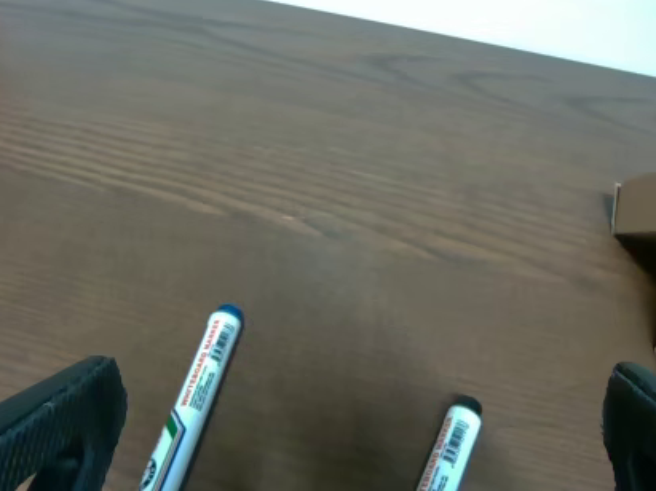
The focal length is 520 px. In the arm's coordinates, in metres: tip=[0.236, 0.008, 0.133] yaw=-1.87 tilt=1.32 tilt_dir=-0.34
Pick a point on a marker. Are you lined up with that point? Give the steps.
Marker: pixel (181, 450)
Where the gripper would land if it went straight down: below the image
Offset right in the image ≈ -0.054 m
Offset up in the image ≈ 0.043 m
Image right, in the arm's axes = (cos(yaw), sin(yaw)) = (cos(-1.87), sin(-1.87)) = (-0.295, -0.956)
Image up, in the arm's axes = (-sin(yaw), cos(yaw)) = (0.956, -0.295)
Move = offset right × image right + offset up × image up = -0.054 × (-0.295, -0.956) + 0.043 × (0.956, -0.295) = (0.057, 0.039) m
Target = tip + move = (0.236, 0.008) + (0.057, 0.039) = (0.293, 0.047) m
Distance to move = √(0.057² + 0.039²) = 0.069 m
Lined up (within 0.02 m)? 0.069 ≥ 0.02, so no
